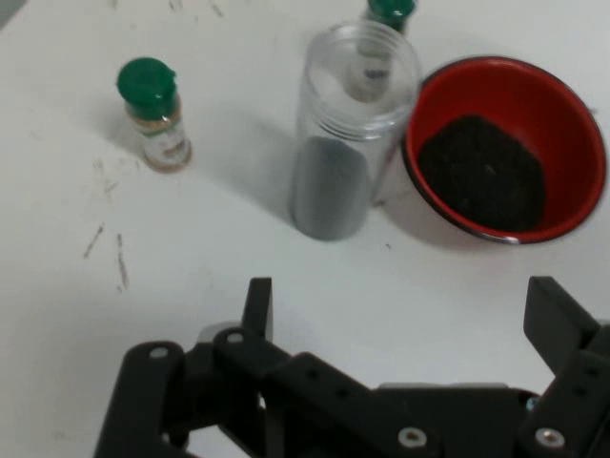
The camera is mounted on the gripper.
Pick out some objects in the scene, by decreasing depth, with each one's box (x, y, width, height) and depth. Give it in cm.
- red bowl: [404, 57, 202, 186], 47.1 cm
- dark ground powder: [418, 115, 127, 117], 44.6 cm
- green cap spice bottle: [117, 57, 75, 116], 37.7 cm
- gray powder: [292, 136, 80, 104], 35.9 cm
- clear plastic jar: [292, 21, 128, 219], 31.4 cm

